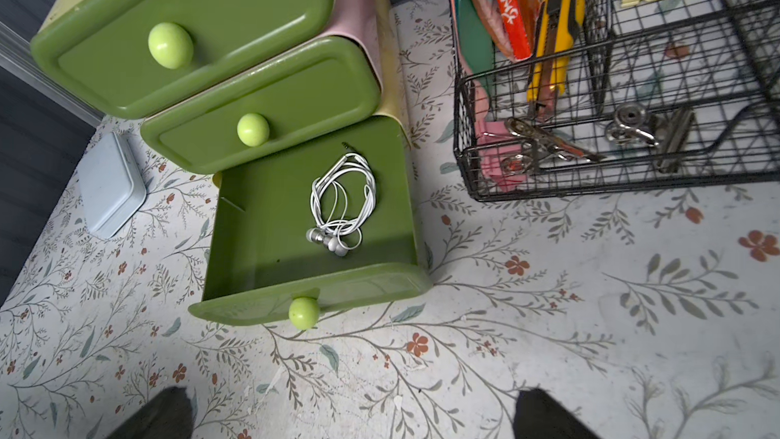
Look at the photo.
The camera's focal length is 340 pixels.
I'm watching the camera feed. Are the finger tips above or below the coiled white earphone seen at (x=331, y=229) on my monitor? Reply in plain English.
The finger tips appear below the coiled white earphone seen at (x=331, y=229) in the photo.
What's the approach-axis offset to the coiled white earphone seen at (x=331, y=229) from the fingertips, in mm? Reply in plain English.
Along the gripper's pointing direction, the coiled white earphone seen at (x=331, y=229) lies ahead of the fingertips by 216 mm.
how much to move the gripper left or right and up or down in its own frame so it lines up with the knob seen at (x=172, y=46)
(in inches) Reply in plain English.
To center the knob seen at (x=172, y=46) on the tool axis, the gripper moves 4.2 in left and 3.1 in up.
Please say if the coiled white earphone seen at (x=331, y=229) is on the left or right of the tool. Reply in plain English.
Horizontally, the coiled white earphone seen at (x=331, y=229) is offset from the gripper to the left.
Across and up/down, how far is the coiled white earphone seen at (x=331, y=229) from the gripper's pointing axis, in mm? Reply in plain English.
The in-plane displacement from the gripper axis to the coiled white earphone seen at (x=331, y=229) amounts to 25 mm left and 70 mm down.
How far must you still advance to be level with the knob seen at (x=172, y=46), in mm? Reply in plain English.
Moving straight along its axis, the tool tip reaches the level of the knob seen at (x=172, y=46) after 151 mm.
